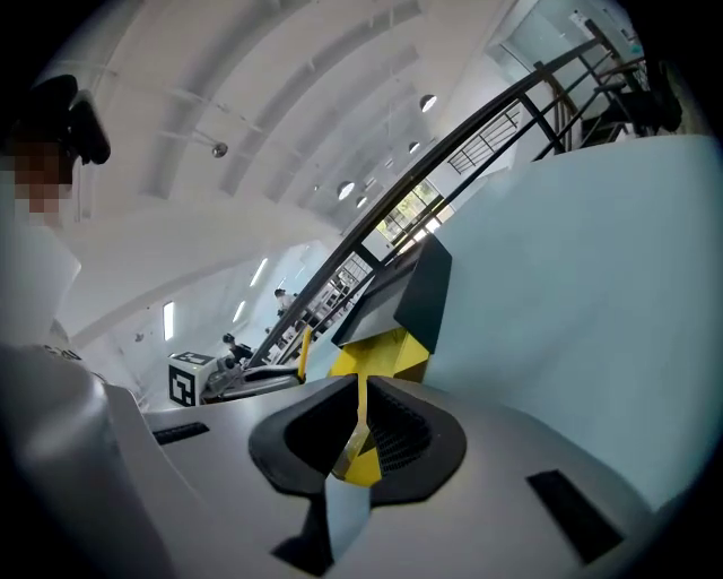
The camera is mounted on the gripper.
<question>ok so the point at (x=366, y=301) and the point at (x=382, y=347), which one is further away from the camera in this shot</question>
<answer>point at (x=366, y=301)</answer>
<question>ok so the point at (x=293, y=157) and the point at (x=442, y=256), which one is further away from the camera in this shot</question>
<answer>point at (x=293, y=157)</answer>
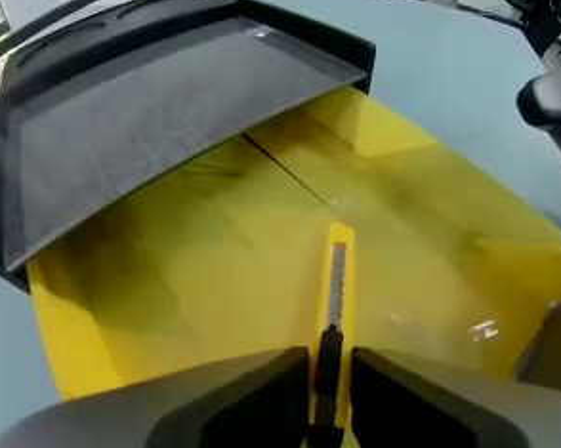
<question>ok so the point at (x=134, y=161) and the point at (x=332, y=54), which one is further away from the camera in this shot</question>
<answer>point at (x=332, y=54)</answer>
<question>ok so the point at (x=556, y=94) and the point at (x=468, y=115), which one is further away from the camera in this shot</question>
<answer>point at (x=468, y=115)</answer>
